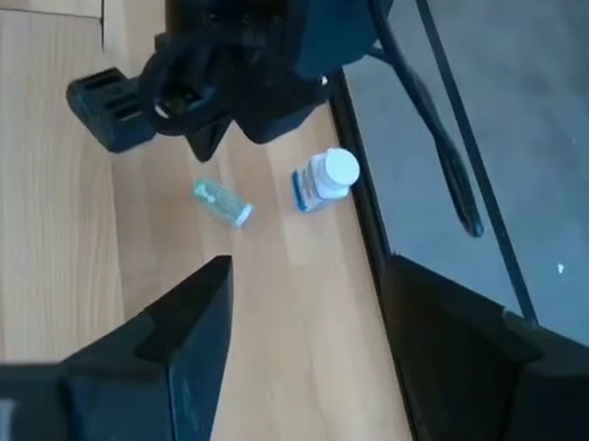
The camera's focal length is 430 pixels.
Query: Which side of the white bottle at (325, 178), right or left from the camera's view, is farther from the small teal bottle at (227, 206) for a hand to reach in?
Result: right
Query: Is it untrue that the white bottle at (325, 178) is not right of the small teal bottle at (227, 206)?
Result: yes
